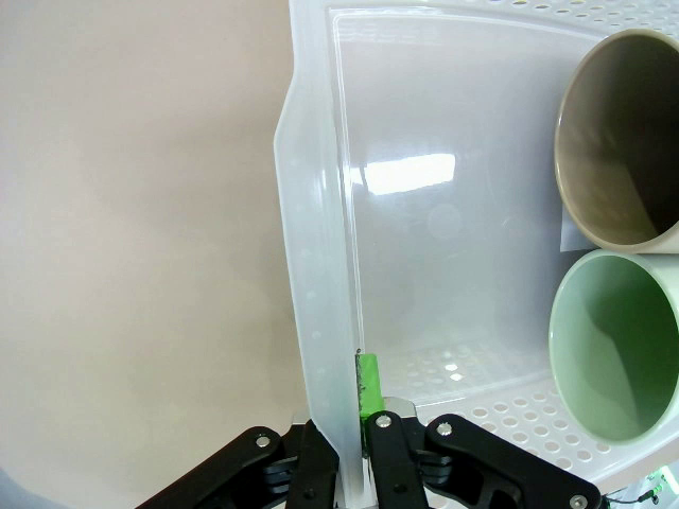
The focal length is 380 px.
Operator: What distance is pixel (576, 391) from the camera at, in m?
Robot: It's about 0.158 metres away.
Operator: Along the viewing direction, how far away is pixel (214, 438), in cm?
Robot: The camera is 22.3 centimetres from pixel (214, 438).
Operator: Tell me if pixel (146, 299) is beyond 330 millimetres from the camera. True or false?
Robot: False
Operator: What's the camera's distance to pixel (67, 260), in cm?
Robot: Looks like 19.0 centimetres.
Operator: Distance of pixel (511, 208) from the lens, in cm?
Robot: Pixel (511, 208) sits about 17.7 centimetres away.
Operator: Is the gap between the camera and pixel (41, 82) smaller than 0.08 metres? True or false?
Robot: False
